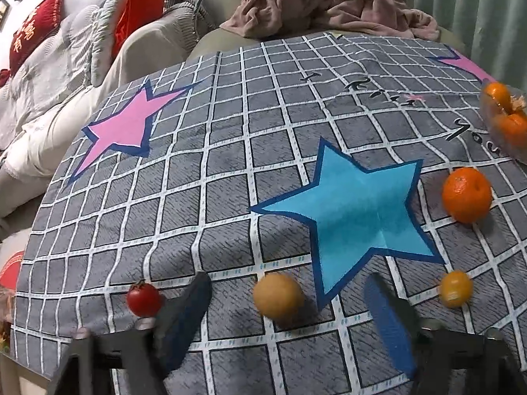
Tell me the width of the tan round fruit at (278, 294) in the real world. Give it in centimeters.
3

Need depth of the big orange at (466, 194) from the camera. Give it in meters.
0.13

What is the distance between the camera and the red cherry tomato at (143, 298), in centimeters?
12

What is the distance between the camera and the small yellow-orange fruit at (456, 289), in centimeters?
11

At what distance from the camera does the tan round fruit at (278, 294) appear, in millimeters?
114

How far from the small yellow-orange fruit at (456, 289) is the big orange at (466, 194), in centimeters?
6

